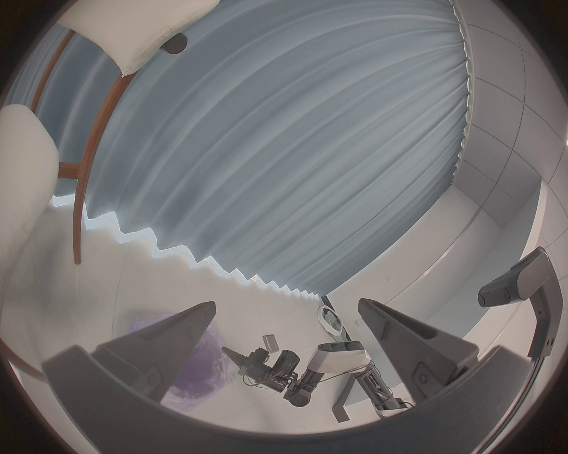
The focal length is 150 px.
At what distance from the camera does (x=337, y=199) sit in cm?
88.9

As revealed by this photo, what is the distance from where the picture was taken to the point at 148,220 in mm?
558

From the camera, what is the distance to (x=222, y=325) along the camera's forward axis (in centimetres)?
66.2

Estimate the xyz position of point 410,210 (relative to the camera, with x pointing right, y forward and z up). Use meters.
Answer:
(1.452, 1.434, 0.197)

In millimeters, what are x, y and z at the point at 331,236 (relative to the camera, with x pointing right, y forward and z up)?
(366, 1137, -67)

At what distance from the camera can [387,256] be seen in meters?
1.953

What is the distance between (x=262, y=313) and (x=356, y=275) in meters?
1.649

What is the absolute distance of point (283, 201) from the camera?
80.6cm

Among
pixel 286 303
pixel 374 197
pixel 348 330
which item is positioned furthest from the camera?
pixel 348 330

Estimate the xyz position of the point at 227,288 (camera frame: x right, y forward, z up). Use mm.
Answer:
(-349, 877, -379)

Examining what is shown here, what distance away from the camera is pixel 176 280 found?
2.038 ft

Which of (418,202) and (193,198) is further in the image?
(418,202)

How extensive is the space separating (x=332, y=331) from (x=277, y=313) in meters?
0.892

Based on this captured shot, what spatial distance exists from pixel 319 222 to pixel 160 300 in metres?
0.935

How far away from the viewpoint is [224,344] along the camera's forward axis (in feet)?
1.944

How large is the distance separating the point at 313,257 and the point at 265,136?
982 millimetres

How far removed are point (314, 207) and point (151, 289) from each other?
0.916m

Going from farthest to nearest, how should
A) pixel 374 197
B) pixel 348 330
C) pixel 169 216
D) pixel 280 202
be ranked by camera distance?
pixel 348 330 > pixel 374 197 > pixel 280 202 > pixel 169 216

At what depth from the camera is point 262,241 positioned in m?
0.865

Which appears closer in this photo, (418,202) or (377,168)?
(377,168)

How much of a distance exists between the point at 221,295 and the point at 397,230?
78.22 inches

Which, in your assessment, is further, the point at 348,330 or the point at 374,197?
the point at 348,330

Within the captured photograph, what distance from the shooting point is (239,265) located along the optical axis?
0.930 meters
